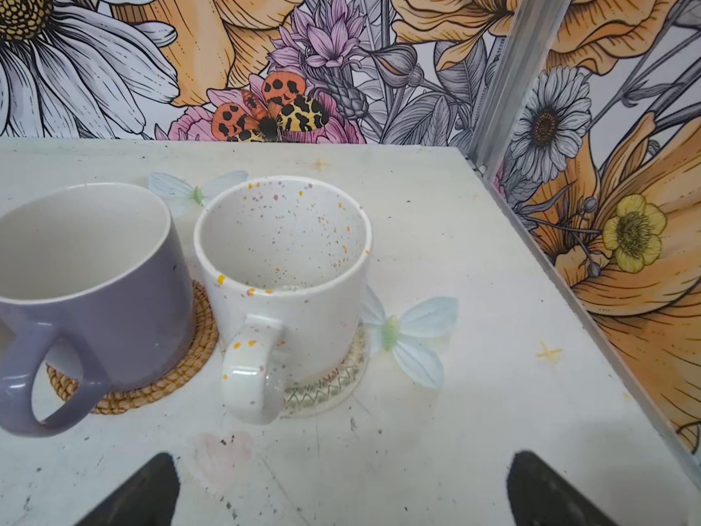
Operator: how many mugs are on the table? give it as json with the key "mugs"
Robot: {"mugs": 2}
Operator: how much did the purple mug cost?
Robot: i can't tell what it cost from a photo.
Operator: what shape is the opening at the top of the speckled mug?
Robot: round, like a circle
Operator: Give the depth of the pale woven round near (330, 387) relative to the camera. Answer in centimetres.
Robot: 21.8 cm.
